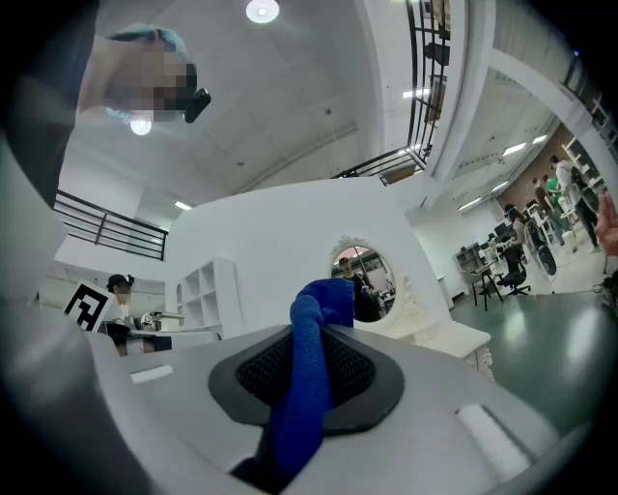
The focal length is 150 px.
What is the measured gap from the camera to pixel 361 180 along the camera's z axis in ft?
4.029

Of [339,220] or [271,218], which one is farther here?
[271,218]

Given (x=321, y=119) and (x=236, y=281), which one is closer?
(x=236, y=281)

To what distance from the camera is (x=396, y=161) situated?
9.712ft

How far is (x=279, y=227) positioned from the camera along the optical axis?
1.400 m

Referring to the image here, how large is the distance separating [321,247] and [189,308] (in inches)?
66.55

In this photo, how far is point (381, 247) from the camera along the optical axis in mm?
989

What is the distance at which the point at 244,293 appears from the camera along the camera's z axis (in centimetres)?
136.3

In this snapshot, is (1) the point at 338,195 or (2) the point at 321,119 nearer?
(1) the point at 338,195

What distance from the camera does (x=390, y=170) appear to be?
2984mm

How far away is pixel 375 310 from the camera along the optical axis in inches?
37.72

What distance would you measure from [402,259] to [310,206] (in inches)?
35.62

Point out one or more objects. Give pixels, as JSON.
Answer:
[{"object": "cloth", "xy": [307, 387]}, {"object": "mirror", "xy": [365, 274]}]

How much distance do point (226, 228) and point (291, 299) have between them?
126.7 centimetres

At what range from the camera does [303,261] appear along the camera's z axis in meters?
1.210

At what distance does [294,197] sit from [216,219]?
4.084 ft

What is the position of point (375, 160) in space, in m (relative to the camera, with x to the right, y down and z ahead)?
(1.662, -2.243, 3.128)

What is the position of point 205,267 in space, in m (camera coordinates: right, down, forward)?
(-1.116, 0.181, 1.374)
